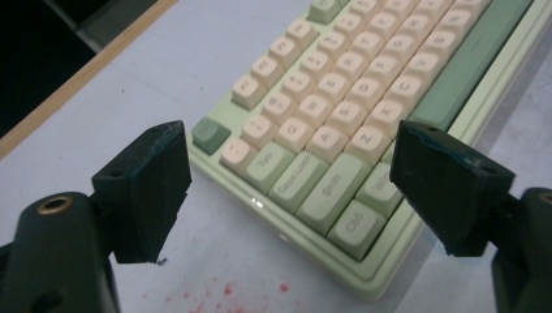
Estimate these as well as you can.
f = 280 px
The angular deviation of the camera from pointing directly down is 37°.
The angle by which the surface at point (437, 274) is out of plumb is 90°.
